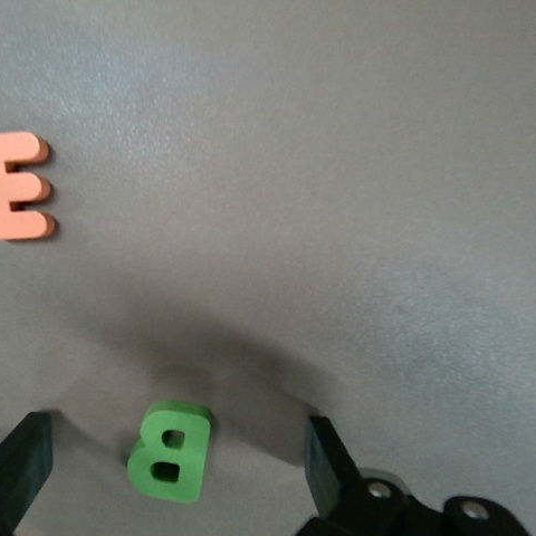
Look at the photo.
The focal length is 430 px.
(1) Quick check: width of the small green letter at column 166, row 460 (centimetres)?
Solution: ~2.4 cm
(2) Tell me how far into the scene the small green letter at column 166, row 460 sits, measured from the camera. (in centimetres)
Solution: ~14.2 cm
(3) how far between the small green letter at column 166, row 460 and the pale orange letter at column 6, row 187
(in centimetres)
Solution: ~10.0 cm
